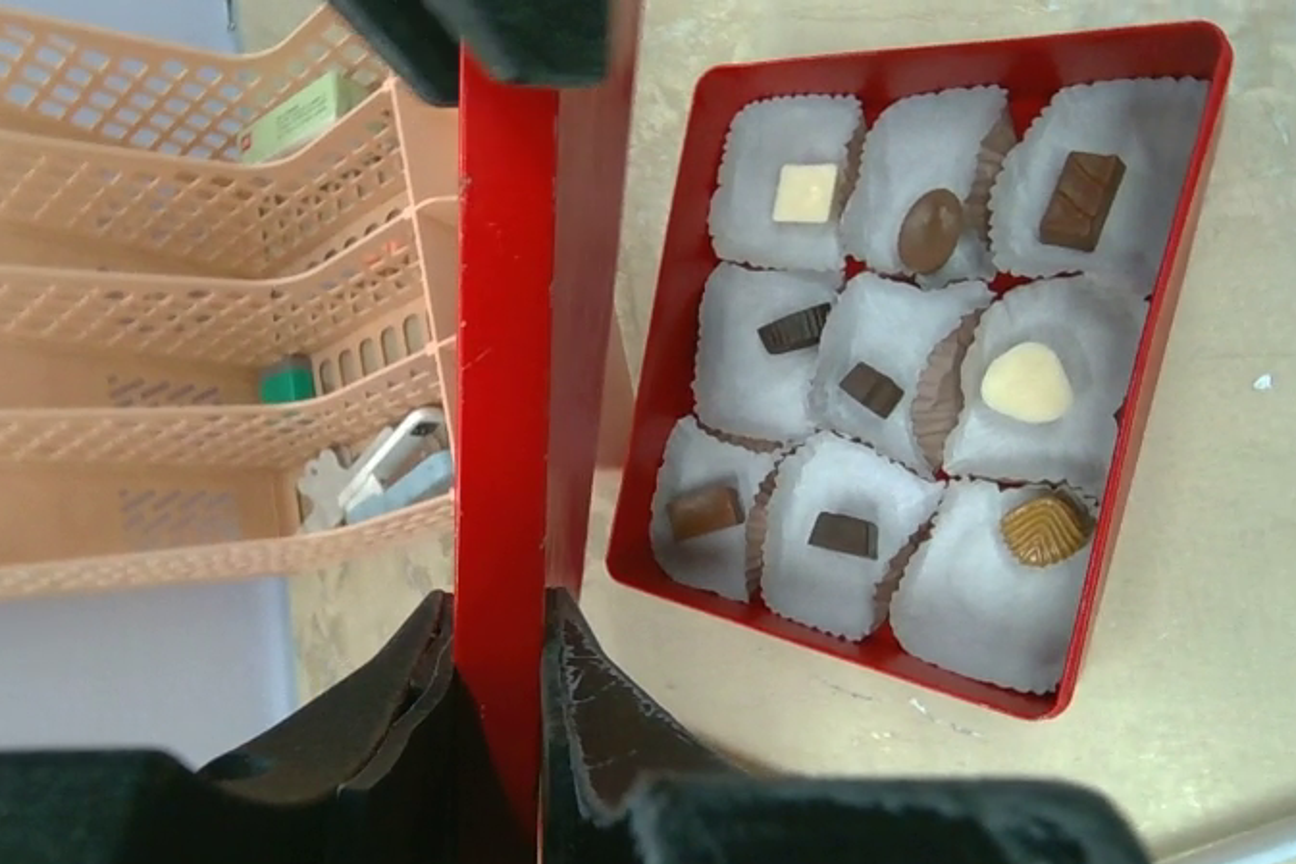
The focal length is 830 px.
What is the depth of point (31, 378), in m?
0.515
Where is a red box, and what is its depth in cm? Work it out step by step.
Location: (1036, 66)
Endpoints: (663, 261), (1156, 380)
Apparent size = √((1156 − 663)² + (380 − 261)²) = 507 px
Real size ≈ 20.7 cm
Depth = focal length × real size ÷ apparent size = 830 × 20.7 ÷ 507 = 33.9 cm
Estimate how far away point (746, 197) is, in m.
0.412
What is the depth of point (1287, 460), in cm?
30.2
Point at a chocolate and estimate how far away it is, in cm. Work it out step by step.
Location: (1094, 172)
Endpoints: (1063, 247), (1098, 155)
Apparent size = √((1098 − 1063)² + (247 − 155)²) = 98 px
Real size ≈ 3.8 cm
Depth = focal length × real size ÷ apparent size = 830 × 3.8 ÷ 98 = 32.2 cm
